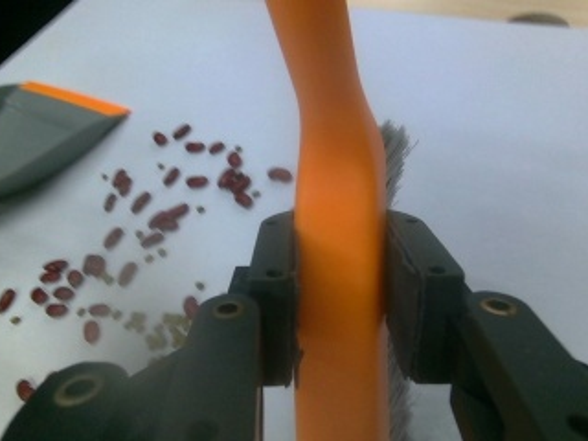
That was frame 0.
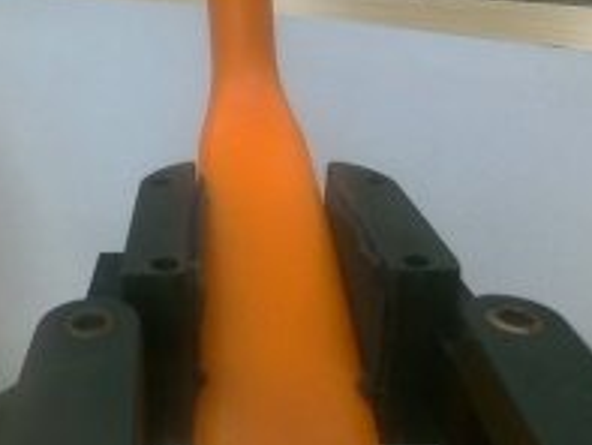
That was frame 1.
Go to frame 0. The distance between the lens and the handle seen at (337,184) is 8.7 centimeters.
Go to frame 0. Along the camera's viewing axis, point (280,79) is 32.0 centimeters out.
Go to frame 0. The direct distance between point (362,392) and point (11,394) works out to 24.5 centimeters.
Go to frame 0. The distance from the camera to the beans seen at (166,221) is 27.1 centimeters.
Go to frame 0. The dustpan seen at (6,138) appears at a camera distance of 39.0 centimeters.
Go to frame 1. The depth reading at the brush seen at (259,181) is 11.2 centimeters.
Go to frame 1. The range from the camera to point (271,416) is 7.9 centimeters.
